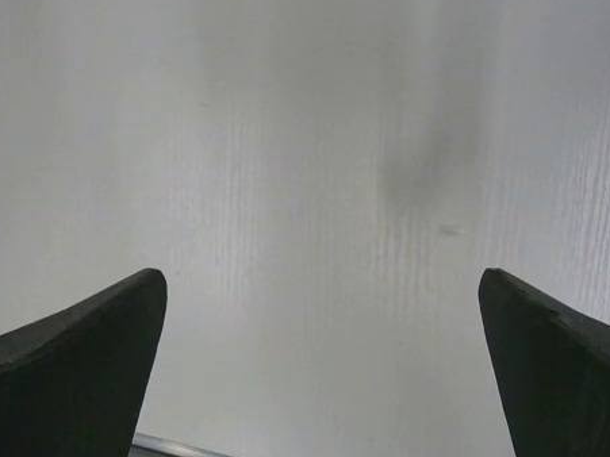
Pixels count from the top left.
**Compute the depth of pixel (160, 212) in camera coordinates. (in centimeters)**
34.6 cm, roughly.

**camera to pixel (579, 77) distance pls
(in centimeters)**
The depth is 24.8 cm.

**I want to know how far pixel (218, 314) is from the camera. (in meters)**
Its depth is about 0.347 m.

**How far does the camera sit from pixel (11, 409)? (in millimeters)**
About 81 mm.

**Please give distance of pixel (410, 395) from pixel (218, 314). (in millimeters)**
Roughly 130 mm in a straight line.

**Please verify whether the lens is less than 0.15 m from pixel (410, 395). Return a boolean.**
False

